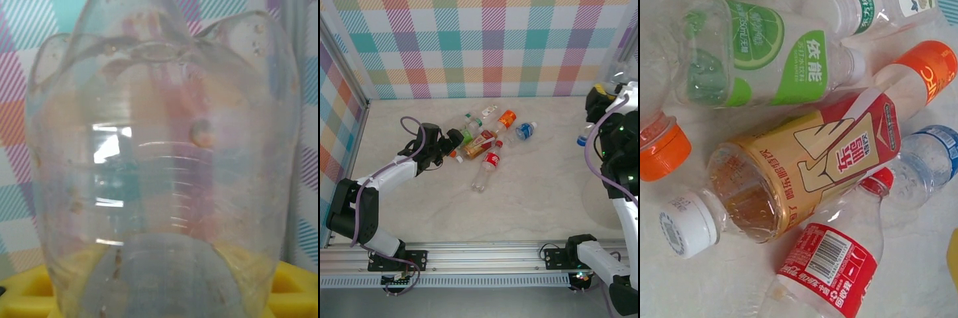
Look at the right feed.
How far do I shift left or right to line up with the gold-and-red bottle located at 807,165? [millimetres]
right by 11 millimetres
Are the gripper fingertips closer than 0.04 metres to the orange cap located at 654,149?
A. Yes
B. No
B.
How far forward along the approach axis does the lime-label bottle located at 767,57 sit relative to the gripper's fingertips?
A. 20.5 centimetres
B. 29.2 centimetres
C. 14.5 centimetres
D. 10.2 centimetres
D.
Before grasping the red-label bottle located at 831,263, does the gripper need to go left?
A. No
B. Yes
A.
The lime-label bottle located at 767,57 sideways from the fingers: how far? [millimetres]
left by 11 millimetres
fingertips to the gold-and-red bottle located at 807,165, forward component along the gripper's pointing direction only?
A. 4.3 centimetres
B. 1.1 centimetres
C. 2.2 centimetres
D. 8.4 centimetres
D.
